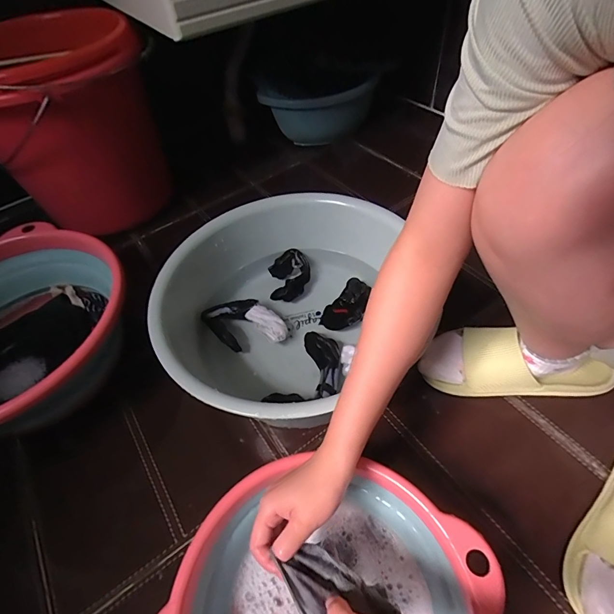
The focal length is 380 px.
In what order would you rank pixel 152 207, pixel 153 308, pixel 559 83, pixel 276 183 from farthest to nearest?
pixel 152 207
pixel 276 183
pixel 153 308
pixel 559 83

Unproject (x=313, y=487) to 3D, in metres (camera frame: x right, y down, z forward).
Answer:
(0.006, 0.162, 0.336)

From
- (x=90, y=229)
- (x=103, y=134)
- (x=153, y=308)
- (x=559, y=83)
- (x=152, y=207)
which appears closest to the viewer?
(x=559, y=83)

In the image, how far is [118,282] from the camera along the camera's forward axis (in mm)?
549

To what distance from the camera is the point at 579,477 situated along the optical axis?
46.7 cm

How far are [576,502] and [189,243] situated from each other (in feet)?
2.03

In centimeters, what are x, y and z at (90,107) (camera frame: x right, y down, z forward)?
(-39.8, -36.7, 69.1)

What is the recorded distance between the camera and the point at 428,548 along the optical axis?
1.205 feet

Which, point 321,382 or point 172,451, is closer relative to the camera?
point 321,382

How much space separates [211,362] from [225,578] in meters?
0.27

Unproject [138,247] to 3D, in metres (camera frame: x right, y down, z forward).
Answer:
(-0.360, -0.128, 0.804)

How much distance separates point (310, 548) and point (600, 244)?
330 millimetres

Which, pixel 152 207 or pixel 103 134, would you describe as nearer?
pixel 103 134

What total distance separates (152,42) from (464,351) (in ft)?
2.54

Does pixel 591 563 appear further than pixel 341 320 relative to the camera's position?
No

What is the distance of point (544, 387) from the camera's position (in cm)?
51.2

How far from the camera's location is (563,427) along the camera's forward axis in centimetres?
49.8

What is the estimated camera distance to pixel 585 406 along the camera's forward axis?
20.09 inches

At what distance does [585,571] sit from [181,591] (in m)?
0.40

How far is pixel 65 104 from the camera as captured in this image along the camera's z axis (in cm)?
61.4

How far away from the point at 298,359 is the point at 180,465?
1.097 ft

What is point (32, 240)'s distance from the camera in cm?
64.8

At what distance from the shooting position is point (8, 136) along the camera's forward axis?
1.885 ft
